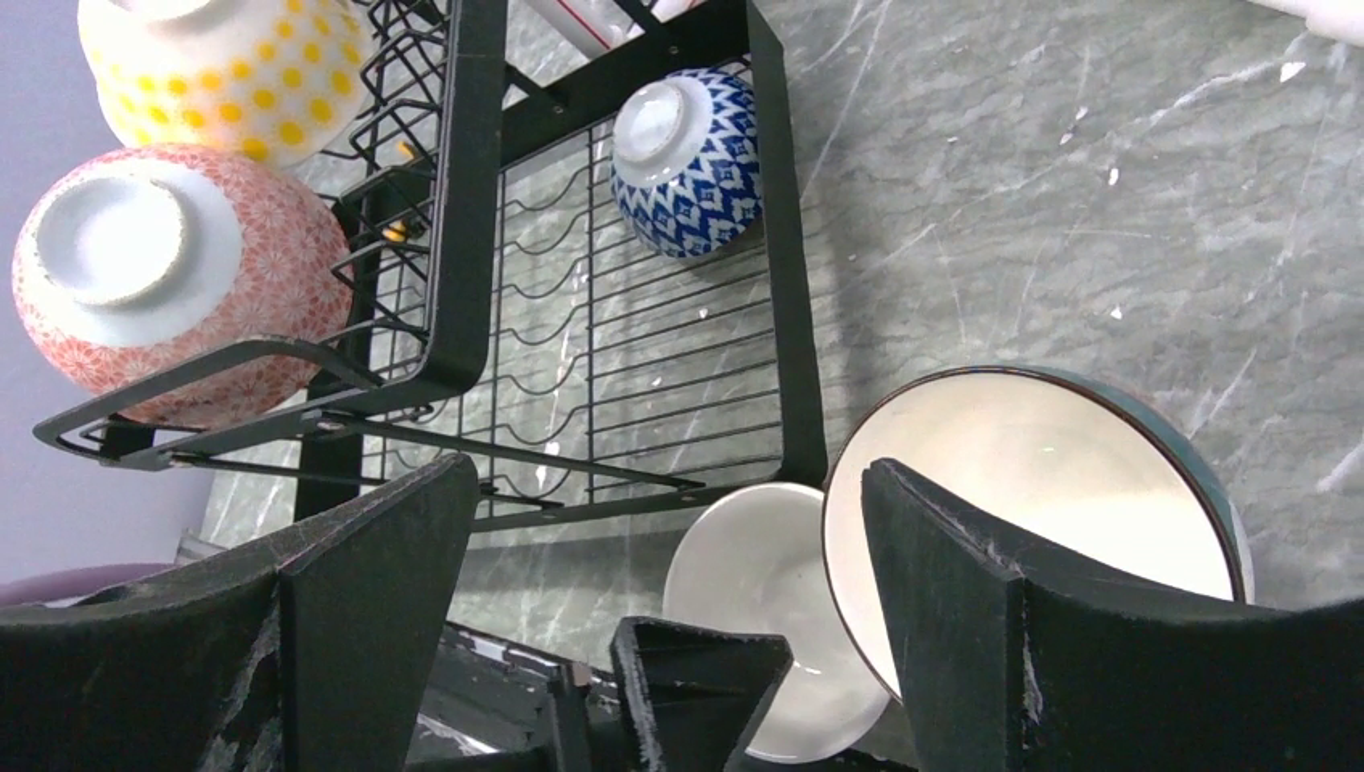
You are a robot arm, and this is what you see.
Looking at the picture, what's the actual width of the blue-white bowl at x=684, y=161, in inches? The span of the blue-white bowl at x=684, y=161 from edge to edge is 3.4 in.
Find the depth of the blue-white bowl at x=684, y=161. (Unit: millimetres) The depth of the blue-white bowl at x=684, y=161 is 379 mm.
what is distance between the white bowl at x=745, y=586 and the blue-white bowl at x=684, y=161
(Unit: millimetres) The blue-white bowl at x=684, y=161 lies at a distance from the white bowl at x=745, y=586 of about 229 mm.
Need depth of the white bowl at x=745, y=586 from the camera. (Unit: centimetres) The range from the camera to the white bowl at x=745, y=586 is 36.6 cm.
